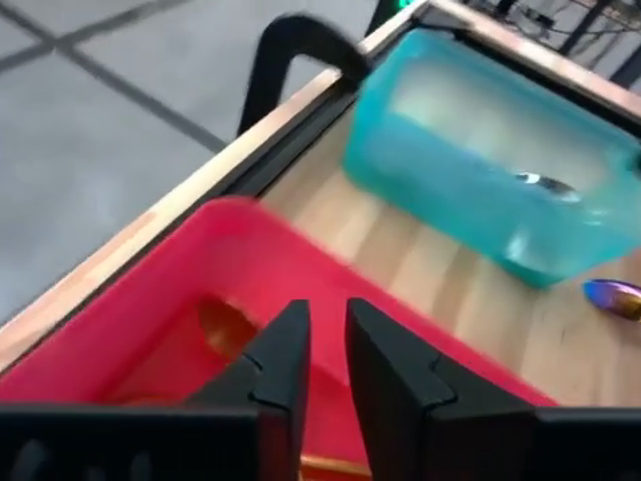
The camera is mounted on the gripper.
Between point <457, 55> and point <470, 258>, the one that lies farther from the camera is point <457, 55>.
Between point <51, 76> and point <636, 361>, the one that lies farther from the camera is point <51, 76>.
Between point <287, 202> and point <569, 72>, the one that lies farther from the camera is point <569, 72>.
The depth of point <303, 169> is 29.5 cm.
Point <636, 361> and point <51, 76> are 176.6 cm apart.
